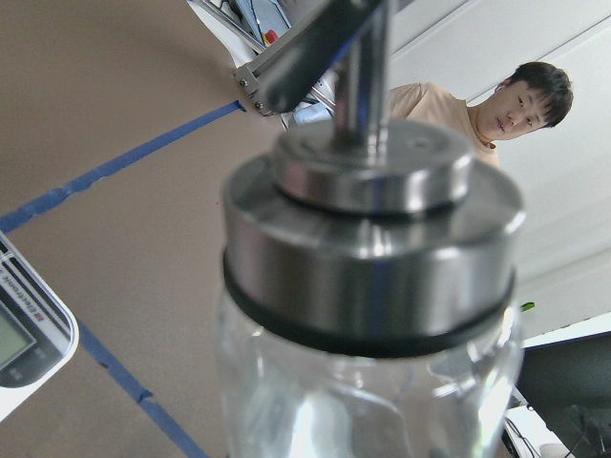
Can you tell how far pixel column 130, row 191 is from the camera (millimetres)? No need to be exact. Leave out the unit.
338
How far back from the lens is pixel column 481, row 36 (millimetres)? No need to be exact. Leave out the unit.
2102
Please give distance of pixel column 79, row 96 from pixel column 36, row 155. Answer in millimetres. No need to be exact. Leave out the unit.
75
Compare pixel column 34, row 263 with pixel column 79, row 96: which one is closer to the camera?
pixel column 34, row 263
How far is pixel column 94, row 435 from where the picture was taken (millimetres)? No need to be exact. Leave out the unit.
237
depth from camera for pixel column 114, row 385
Answer in millimetres. No need to be exact. Leave out the unit.
258
